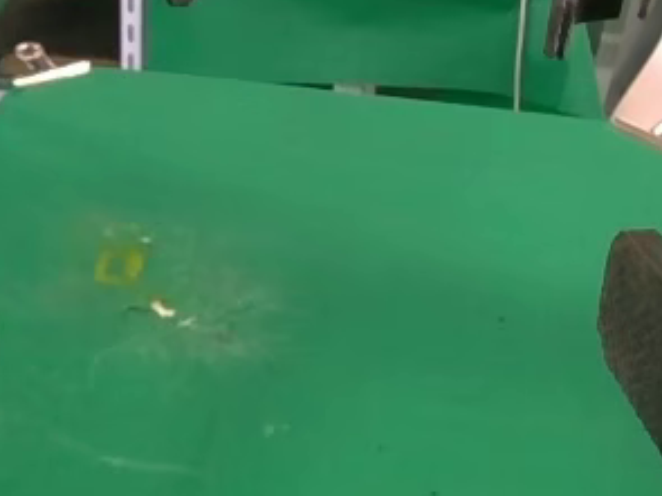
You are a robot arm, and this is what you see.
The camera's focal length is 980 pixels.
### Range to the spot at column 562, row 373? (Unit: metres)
0.603 metres.

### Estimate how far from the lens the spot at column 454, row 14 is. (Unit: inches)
51.1 inches.

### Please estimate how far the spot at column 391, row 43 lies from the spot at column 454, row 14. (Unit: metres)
0.091 metres.

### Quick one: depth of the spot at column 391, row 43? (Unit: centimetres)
132.4 centimetres.

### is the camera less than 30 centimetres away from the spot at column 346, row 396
Nope.

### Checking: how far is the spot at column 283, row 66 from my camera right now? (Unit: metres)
1.354 metres.

